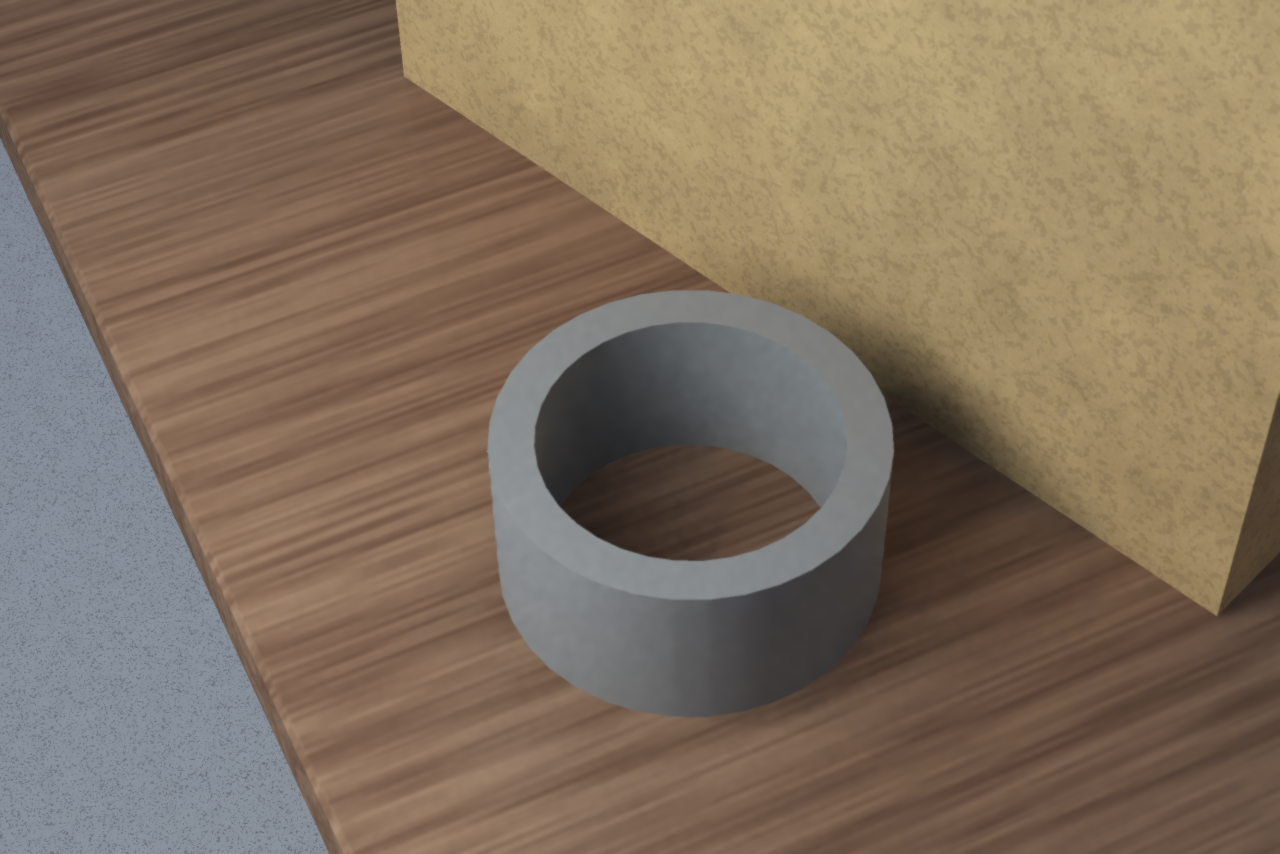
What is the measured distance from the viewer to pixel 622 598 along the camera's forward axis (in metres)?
0.576

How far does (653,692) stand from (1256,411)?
0.515ft

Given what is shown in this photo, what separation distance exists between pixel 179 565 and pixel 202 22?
26.19 inches

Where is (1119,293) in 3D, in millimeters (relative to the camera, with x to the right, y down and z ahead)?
(112, -31, 580)

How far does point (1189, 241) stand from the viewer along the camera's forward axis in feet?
1.815

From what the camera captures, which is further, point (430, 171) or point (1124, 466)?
point (430, 171)

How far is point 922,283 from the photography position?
2.078 ft

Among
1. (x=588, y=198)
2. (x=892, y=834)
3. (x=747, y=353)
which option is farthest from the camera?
(x=588, y=198)

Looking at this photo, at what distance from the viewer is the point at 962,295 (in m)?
0.624

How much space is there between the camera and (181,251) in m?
0.714

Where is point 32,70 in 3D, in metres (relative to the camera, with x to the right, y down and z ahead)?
(-0.187, -0.110, 0.766)

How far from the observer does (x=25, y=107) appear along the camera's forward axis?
2.476ft

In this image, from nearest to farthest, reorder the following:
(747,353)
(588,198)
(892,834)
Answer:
(892,834), (747,353), (588,198)

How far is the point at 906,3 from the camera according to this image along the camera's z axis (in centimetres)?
57.5

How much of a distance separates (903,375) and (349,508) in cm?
15.1

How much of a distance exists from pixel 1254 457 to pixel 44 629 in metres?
0.929

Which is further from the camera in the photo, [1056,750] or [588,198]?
[588,198]

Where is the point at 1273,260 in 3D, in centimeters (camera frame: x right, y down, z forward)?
(13.7, -3.6, 53.8)

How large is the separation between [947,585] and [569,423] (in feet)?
0.344

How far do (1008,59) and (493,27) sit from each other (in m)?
0.196

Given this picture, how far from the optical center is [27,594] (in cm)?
138.9

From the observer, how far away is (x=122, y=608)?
54.39 inches

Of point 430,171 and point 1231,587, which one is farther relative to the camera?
point 430,171
